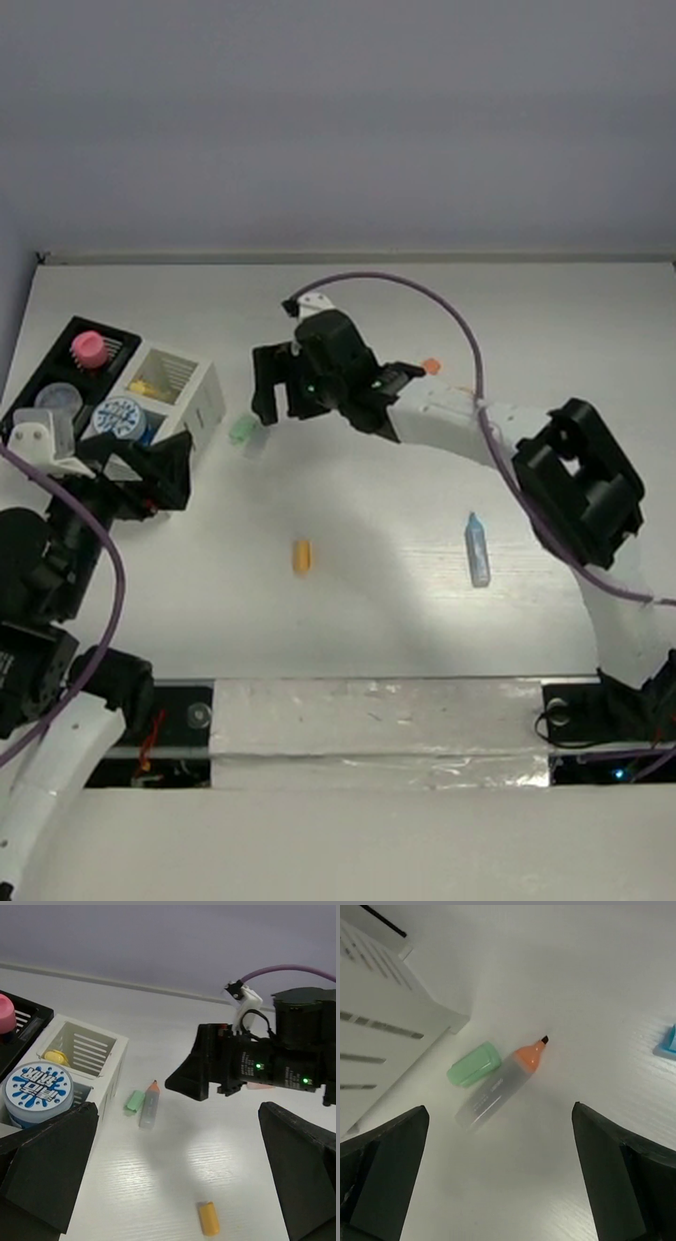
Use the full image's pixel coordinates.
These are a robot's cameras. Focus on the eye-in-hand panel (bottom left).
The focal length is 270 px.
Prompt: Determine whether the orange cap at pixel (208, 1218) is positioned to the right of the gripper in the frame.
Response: yes

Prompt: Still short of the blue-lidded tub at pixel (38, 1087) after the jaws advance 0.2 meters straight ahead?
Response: no

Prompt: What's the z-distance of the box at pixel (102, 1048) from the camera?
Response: 0.405 meters

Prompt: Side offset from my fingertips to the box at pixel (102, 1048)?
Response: left by 0.120 meters

